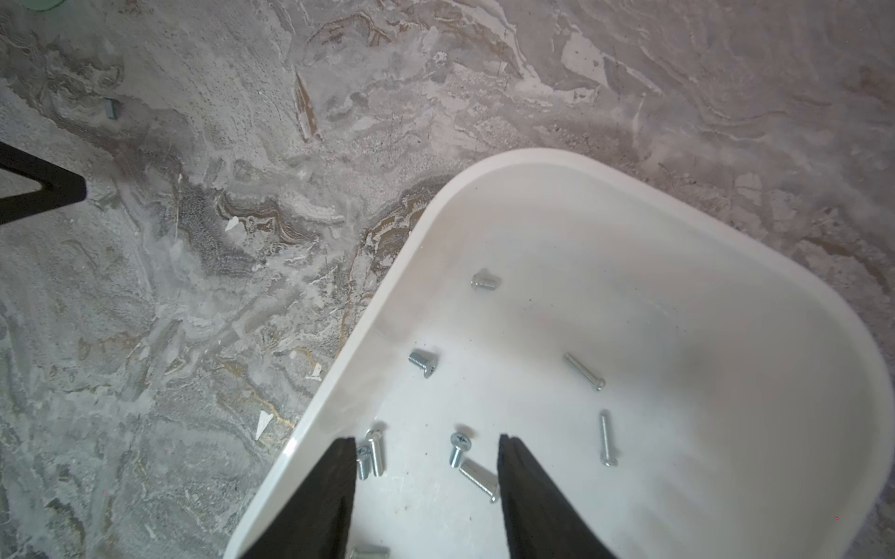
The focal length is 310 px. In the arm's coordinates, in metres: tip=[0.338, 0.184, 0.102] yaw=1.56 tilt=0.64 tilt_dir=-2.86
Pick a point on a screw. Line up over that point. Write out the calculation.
Screw: at (607, 459)
Where the gripper would land: (463, 391)
Error right in the image ≈ 0.075 m
Error up in the image ≈ -0.029 m
Image right, in the arm's axes = (cos(yaw), sin(yaw)) = (cos(1.56), sin(1.56)) = (0.011, 1.000)
Image up, in the arm's axes = (-sin(yaw), cos(yaw)) = (-1.000, 0.011)
Move = error right * image right + error up * image up = 0.075 * (0.011, 1.000) + (-0.029) * (-1.000, 0.011) = (0.030, 0.075) m
Target = tip + move = (0.338, 0.184) + (0.030, 0.075) = (0.368, 0.259) m
Distance to move = sqrt(0.030^2 + 0.075^2) = 0.081 m
Lined up before moving (within 0.02 m)? 0.081 >= 0.02, so no
